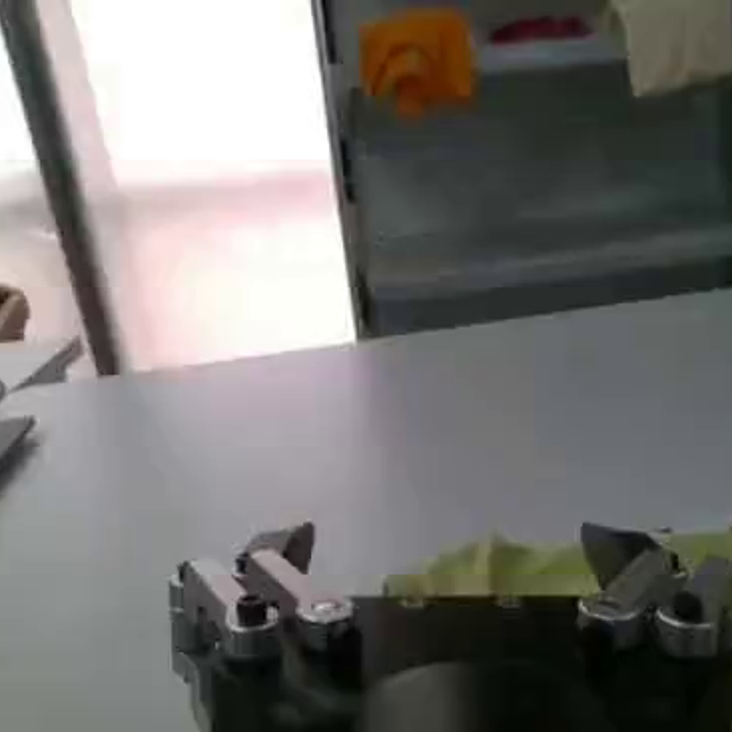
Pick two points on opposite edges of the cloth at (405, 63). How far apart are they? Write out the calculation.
True span: about 17.6 cm
Edge pixels: (361, 66), (470, 60)
Apparent span = sqrt((470 - 361)^2 + (66 - 60)^2) = 109 px
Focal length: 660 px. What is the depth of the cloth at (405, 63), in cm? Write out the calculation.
Depth = focal length * true span / apparent span = 660 * 17.6 / 109 = 106.6 cm
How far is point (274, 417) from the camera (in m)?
0.487
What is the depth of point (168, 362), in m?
1.763
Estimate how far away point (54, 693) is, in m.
0.252
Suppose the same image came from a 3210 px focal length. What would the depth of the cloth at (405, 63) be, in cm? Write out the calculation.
Depth = focal length * true span / apparent span = 3210 * 17.6 / 109 = 518.3 cm
